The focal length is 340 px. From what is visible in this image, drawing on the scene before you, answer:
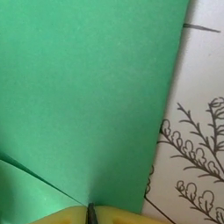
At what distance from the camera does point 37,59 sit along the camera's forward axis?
0.084 m

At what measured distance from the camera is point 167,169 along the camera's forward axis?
77mm

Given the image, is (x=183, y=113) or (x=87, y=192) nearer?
(x=183, y=113)

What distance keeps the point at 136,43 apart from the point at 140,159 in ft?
0.088

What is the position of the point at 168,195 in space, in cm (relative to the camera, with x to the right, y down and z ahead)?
(1.3, 1.9, 8.0)

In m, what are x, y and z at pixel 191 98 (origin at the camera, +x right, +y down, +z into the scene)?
(0.016, -0.003, 0.068)

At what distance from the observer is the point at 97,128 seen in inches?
3.26

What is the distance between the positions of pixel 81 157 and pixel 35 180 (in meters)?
0.021

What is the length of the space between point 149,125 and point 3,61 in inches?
1.73

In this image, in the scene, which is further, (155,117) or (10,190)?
(10,190)

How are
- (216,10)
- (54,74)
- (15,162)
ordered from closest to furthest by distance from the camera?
(216,10) < (54,74) < (15,162)

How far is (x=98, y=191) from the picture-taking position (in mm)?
90

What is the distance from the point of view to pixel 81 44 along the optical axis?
0.076 metres

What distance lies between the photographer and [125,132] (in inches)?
3.11

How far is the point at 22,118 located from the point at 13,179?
2.3cm

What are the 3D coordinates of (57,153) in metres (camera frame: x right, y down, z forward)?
(-0.015, 0.011, 0.093)

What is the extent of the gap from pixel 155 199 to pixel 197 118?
0.024 metres

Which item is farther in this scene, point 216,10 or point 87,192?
point 87,192

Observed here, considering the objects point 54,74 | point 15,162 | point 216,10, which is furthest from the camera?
point 15,162

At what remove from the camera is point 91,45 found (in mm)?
75

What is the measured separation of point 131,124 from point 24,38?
0.113 ft

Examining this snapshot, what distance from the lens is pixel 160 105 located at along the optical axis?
7.2 cm

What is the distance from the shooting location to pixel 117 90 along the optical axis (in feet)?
0.249
